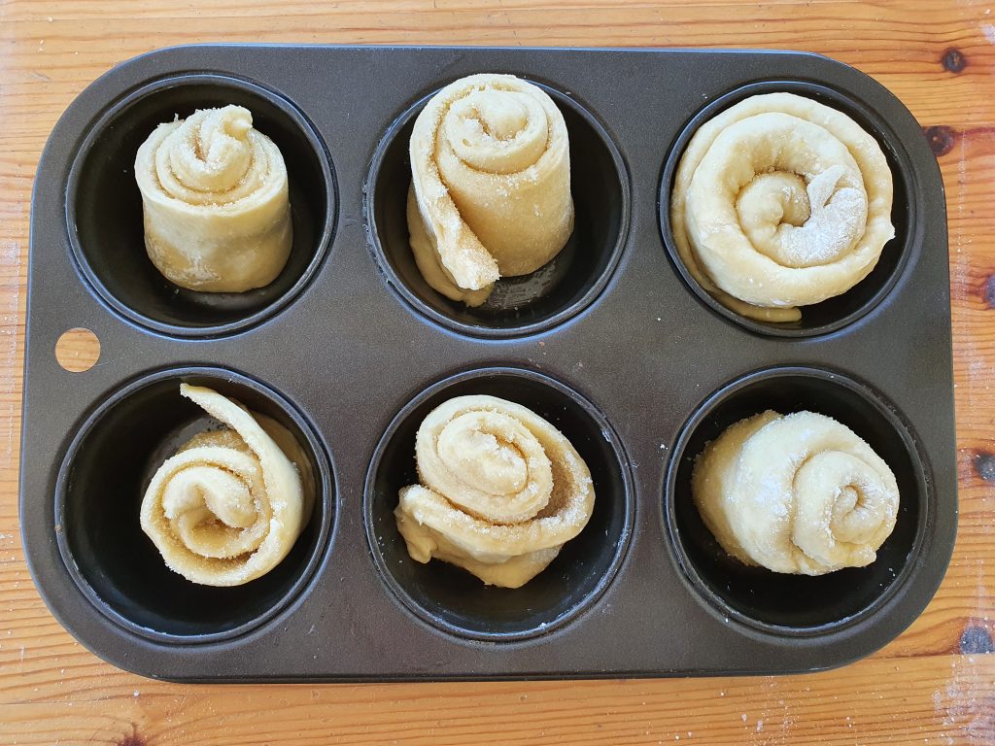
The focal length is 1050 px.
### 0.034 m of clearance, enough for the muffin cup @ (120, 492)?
Nope

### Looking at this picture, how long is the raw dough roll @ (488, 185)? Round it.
I'd put the raw dough roll @ (488, 185) at 0.06 m.

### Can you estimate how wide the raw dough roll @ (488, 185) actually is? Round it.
Somewhere near 0.04 m.

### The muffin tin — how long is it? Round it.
close to 0.26 m

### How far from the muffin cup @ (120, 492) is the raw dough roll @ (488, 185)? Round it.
That's roughly 0.14 m.

